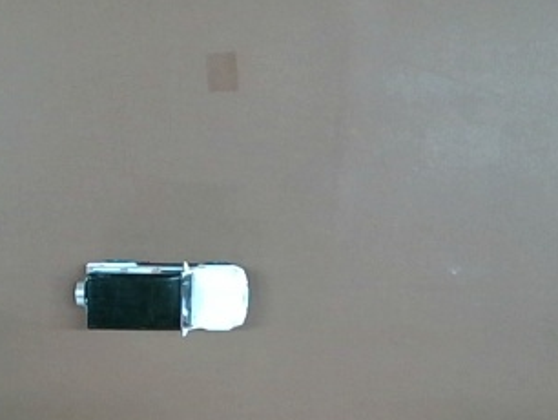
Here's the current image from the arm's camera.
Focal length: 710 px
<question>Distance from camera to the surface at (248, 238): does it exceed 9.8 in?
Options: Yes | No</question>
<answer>Yes</answer>
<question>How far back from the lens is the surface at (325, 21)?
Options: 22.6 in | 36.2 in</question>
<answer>22.6 in</answer>
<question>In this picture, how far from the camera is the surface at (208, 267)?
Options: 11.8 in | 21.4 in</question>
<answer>21.4 in</answer>
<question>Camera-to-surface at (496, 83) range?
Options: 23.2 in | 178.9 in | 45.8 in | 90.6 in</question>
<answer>23.2 in</answer>
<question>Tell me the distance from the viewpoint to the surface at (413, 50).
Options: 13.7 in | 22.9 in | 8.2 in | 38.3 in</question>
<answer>22.9 in</answer>
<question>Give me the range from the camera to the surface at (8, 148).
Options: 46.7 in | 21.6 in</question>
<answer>21.6 in</answer>
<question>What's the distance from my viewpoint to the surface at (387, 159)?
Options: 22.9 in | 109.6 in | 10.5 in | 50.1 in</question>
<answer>22.9 in</answer>
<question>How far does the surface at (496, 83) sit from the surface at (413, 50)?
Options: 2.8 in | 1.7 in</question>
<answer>2.8 in</answer>
